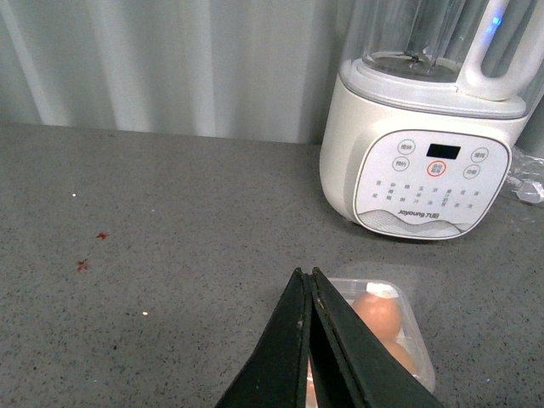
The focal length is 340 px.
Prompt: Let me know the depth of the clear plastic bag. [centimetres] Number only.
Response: 52.0

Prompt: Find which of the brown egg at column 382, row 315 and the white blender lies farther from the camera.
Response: white blender

